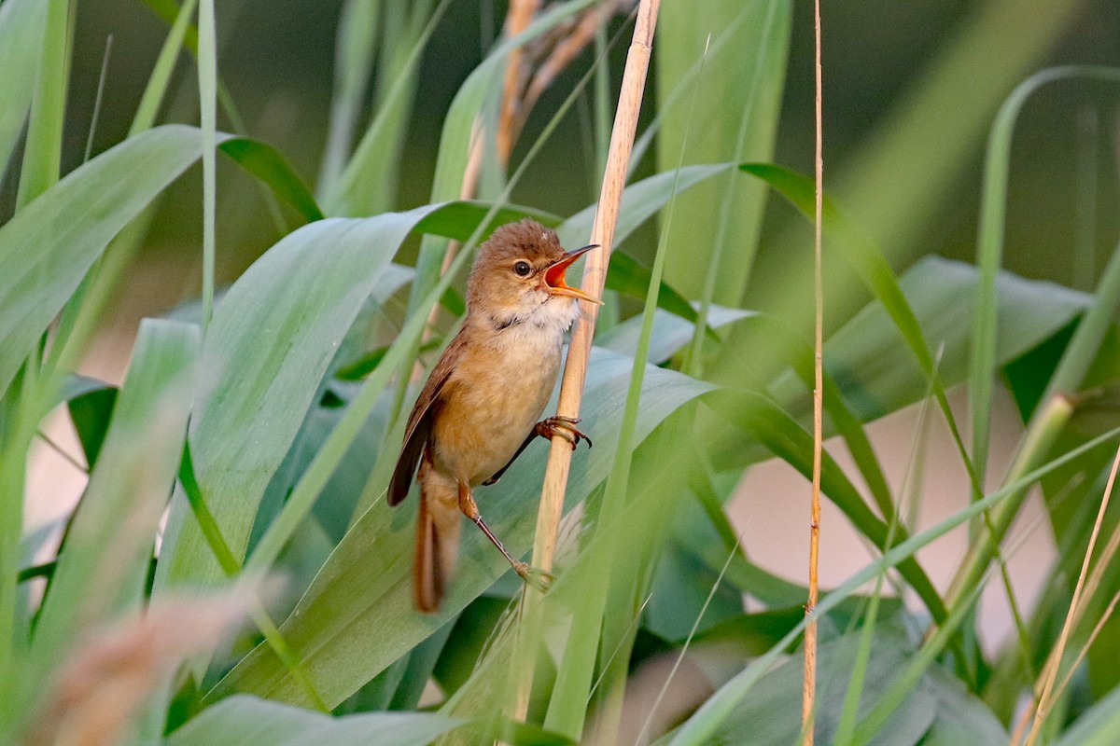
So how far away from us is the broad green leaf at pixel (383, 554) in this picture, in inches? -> About 17.2 in
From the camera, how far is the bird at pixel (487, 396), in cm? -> About 49.7 cm
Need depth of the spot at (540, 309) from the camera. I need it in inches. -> About 19.7 in
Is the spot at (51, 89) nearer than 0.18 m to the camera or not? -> Nope
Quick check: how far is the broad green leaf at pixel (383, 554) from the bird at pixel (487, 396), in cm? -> About 7.9 cm
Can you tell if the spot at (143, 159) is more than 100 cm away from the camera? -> Nope
